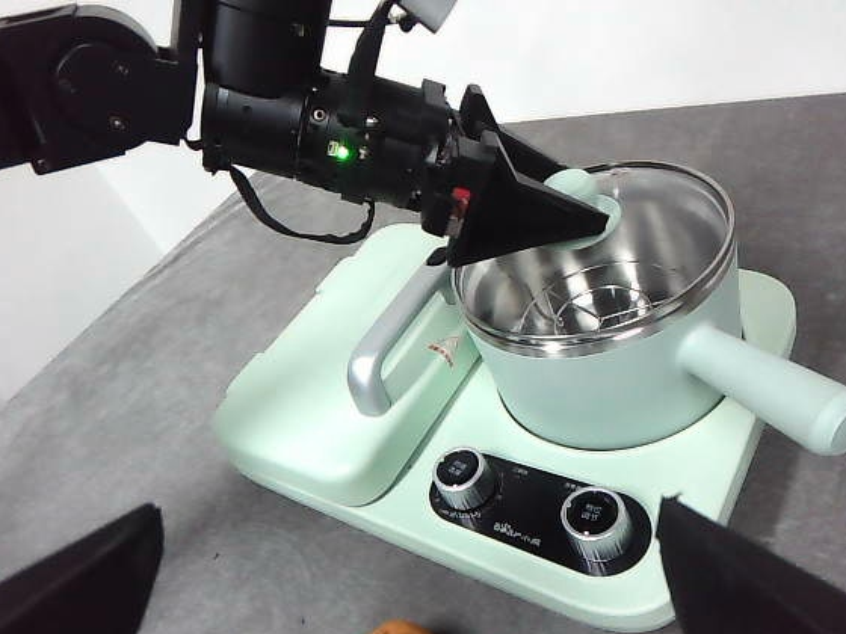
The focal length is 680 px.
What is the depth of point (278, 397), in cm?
50.2
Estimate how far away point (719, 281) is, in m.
0.346
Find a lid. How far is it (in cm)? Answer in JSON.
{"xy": [559, 301], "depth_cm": 42.8}
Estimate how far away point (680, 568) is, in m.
0.111
